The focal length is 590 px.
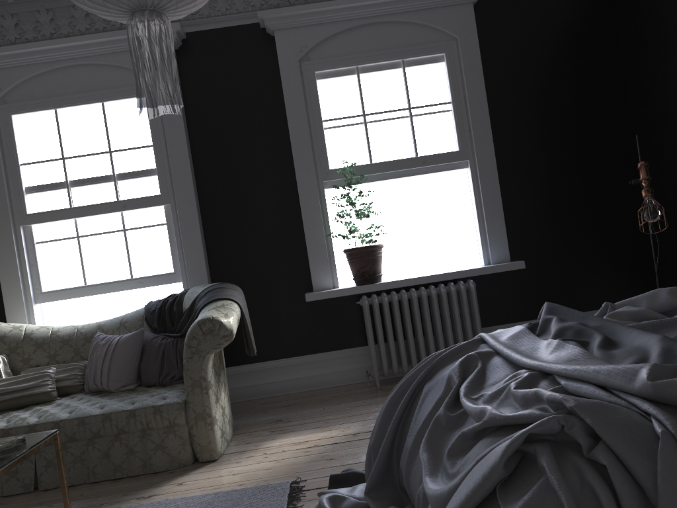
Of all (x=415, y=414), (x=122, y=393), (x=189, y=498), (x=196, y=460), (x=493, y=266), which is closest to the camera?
(x=415, y=414)

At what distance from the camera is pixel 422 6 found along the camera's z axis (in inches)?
210

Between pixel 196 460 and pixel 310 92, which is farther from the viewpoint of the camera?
pixel 310 92

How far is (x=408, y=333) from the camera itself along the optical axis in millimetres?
5156

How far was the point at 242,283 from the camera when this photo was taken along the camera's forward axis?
18.0 ft

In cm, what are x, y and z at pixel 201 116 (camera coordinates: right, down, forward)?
(-127, -139, 545)

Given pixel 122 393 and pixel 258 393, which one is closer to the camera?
pixel 122 393

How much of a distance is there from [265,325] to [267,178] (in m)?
1.37

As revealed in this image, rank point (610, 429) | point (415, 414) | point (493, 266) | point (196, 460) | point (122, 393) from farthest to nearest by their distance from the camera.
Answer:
point (493, 266), point (122, 393), point (196, 460), point (415, 414), point (610, 429)

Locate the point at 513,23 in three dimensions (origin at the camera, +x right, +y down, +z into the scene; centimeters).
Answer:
(165, -228, 553)

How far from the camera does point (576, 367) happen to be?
73.2 inches

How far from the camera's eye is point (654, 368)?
160cm

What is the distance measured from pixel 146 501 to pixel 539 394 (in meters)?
2.48

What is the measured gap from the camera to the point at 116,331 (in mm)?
4788

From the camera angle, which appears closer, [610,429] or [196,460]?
[610,429]

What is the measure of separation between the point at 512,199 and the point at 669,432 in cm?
436

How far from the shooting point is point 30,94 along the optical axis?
17.4 ft

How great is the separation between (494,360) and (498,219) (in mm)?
3127

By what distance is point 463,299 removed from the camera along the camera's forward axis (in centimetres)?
516

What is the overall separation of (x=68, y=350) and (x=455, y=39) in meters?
4.34

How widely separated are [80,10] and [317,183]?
8.73ft

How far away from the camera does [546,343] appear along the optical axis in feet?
7.99

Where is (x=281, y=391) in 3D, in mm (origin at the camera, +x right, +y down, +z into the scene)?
(-527, 1175, 5463)
